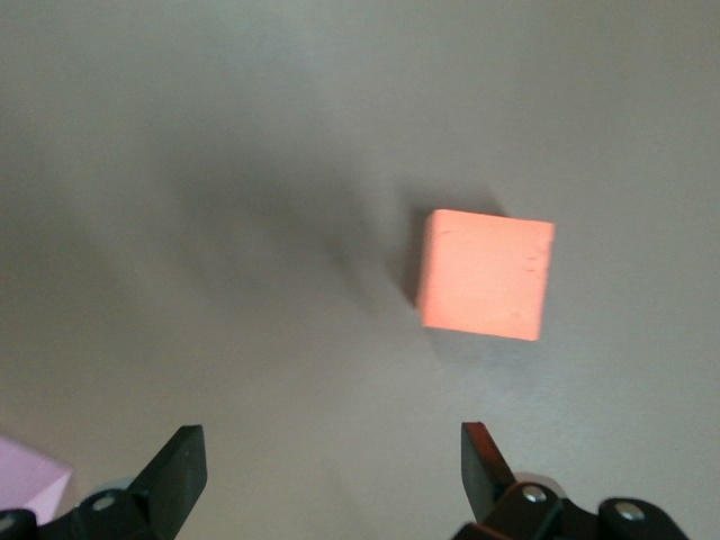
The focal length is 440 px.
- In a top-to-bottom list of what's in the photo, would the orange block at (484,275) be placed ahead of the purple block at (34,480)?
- Yes
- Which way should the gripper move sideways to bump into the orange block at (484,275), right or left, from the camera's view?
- Right
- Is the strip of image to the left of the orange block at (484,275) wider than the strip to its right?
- Yes
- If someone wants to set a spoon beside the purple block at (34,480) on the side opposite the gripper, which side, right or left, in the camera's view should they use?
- Left
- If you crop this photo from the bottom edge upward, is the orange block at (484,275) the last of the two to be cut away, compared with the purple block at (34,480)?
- Yes
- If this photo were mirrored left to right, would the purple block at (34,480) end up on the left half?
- No
